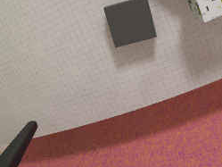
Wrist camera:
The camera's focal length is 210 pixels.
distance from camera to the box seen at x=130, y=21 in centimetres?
35.9
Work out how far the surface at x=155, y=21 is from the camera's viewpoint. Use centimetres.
38.0
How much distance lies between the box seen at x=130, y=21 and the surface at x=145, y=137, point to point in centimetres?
37.9
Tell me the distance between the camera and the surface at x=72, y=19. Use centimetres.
39.5
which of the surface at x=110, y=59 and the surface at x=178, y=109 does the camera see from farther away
surface at x=178, y=109
